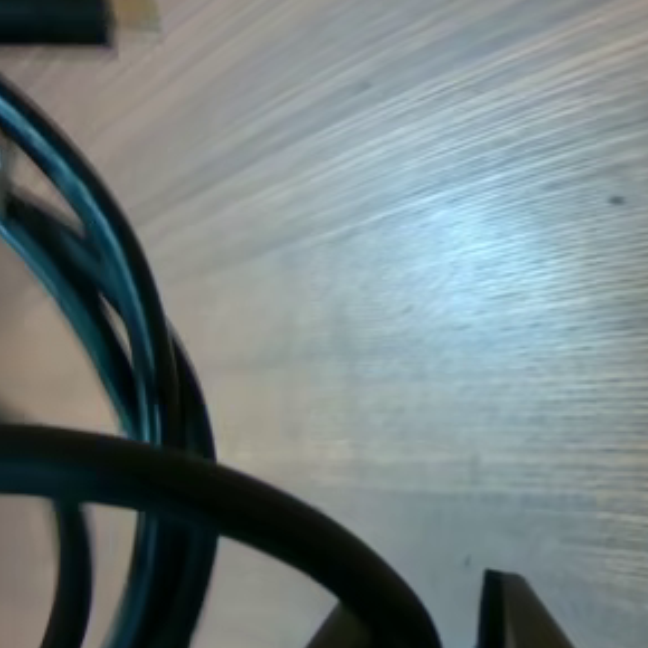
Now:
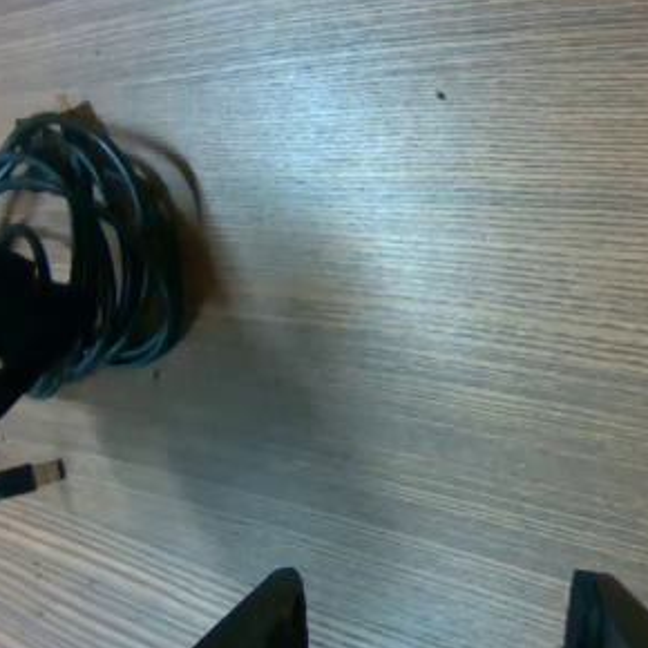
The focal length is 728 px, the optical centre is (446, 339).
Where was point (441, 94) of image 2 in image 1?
[616, 199]
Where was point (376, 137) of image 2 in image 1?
[545, 262]
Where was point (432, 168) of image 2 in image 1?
[620, 286]
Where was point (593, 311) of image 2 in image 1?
out of view
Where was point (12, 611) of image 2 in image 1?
out of view
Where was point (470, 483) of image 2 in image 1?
out of view
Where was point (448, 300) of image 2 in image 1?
out of view
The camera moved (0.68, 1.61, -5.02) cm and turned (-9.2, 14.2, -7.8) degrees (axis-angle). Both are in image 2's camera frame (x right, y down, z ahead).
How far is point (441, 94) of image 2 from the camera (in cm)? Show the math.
Same point in image 1: (616, 199)
Lens distortion: small
Without the rotation = (616, 199) rotated by (9.2, -14.2, 7.8) degrees = (462, 92)
Parallax in x = 462 - 441 = 21 px
Pixels from centre = 462 - 446 = 16 px
Depth = (focal length * move right - pixels from centre * move ahead) / parallax = (728 * 0.68 - 16 * (-5.02)) / 21 = (495.04 - (-80.32)) / 21 = 575.36 / 21 = 27.4 cm
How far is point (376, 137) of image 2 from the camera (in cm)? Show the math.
Same point in image 1: (545, 262)
Lens distortion: small
Without the rotation = (545, 262) rotated by (9.2, -14.2, 7.8) degrees = (382, 143)
Parallax in x = 382 - 376 = 6 px, too small to triangulate
Depth by eye ~ 28.5 cm
